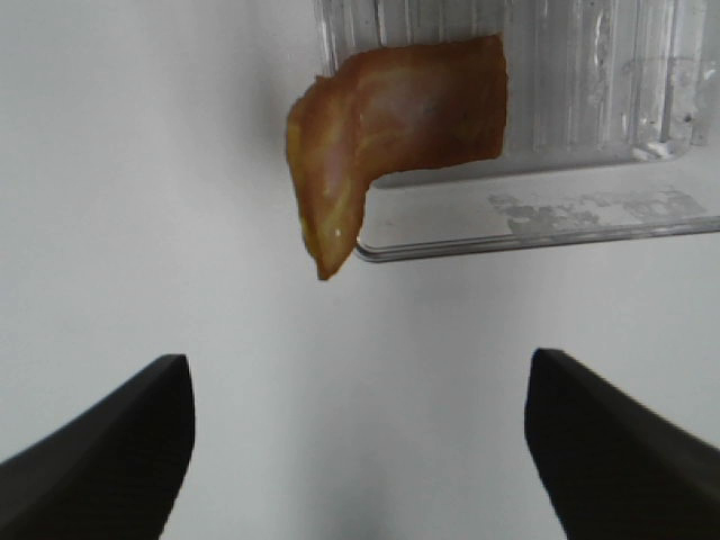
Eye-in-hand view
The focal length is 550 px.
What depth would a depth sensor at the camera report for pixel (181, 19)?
18.8 cm
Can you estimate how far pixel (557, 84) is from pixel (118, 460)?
17.8 cm
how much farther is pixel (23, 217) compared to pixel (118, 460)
12.8 cm
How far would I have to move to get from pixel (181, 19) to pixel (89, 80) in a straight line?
4.0 cm
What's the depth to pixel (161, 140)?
20.3 cm
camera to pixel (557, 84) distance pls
19.6 cm
